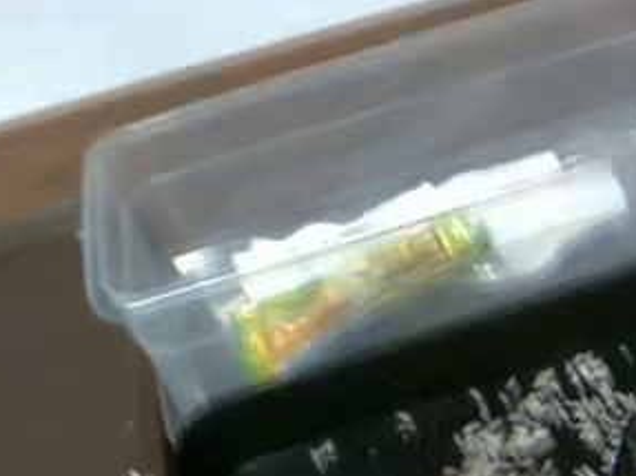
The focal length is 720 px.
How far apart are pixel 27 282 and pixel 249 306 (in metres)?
0.223

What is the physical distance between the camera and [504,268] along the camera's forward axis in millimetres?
363

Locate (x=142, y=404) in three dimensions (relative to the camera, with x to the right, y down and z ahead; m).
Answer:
(-0.088, 0.084, 0.357)

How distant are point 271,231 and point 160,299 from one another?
0.162m

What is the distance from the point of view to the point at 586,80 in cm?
40.7

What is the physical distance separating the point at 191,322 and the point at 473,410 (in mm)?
135

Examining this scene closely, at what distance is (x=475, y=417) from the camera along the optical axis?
0.325 m

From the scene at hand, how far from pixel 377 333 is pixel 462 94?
14.2 centimetres

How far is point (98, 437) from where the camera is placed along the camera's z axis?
1.139 feet

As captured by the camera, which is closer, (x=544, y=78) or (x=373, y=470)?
(x=373, y=470)

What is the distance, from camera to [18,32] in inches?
21.21

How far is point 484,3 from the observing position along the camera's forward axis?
23.06 inches

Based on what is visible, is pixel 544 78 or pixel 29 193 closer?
pixel 544 78

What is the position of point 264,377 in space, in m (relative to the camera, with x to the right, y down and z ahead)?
(-0.024, 0.061, 0.314)

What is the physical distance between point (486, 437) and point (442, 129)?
0.558 feet

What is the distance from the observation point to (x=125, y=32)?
55.8 centimetres

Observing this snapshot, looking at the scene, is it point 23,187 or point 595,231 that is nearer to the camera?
point 595,231

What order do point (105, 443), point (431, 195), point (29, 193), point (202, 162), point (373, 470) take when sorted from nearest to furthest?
point (373, 470), point (105, 443), point (202, 162), point (431, 195), point (29, 193)

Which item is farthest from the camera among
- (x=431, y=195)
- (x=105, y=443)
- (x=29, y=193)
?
(x=29, y=193)

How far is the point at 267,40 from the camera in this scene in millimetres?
589

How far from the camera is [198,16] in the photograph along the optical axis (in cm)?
56.4

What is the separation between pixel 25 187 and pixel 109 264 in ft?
0.861

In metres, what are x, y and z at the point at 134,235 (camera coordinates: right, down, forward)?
(-0.094, -0.001, 0.359)
